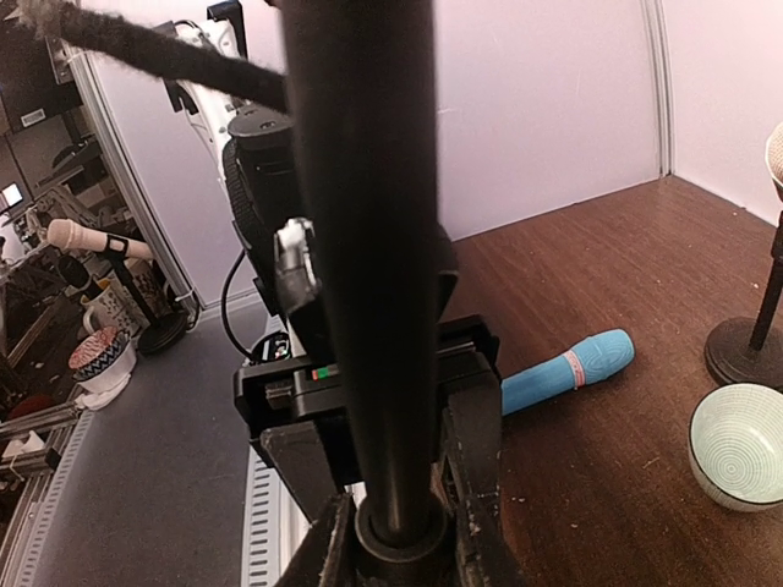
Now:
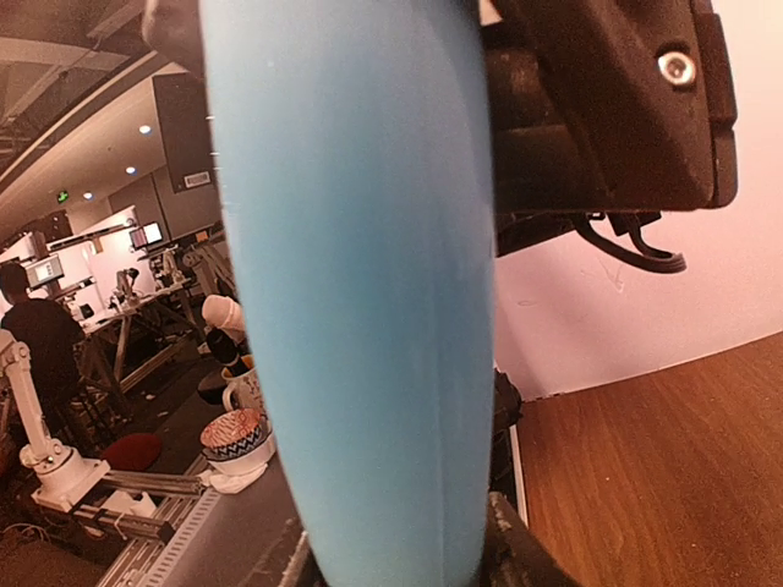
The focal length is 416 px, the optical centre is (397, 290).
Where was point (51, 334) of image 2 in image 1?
out of view
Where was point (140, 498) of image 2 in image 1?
[28, 438]
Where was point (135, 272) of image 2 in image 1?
[2, 239]
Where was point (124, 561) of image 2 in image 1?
[24, 499]
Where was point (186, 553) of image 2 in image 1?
[72, 472]
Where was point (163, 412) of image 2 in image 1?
[54, 377]
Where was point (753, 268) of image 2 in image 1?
[572, 136]
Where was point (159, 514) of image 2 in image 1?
[46, 446]
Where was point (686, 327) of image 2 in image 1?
[507, 192]
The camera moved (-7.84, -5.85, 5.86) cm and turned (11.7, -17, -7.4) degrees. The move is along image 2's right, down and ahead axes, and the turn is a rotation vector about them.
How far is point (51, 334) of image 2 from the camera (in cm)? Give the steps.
Same point in image 1: out of view, so can't triangulate
Depth by eye ≈ 195.4 cm
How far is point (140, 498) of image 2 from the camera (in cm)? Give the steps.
Same point in image 1: (28, 438)
Lens distortion: too large to triangulate
Depth by eye ≈ 57.8 cm
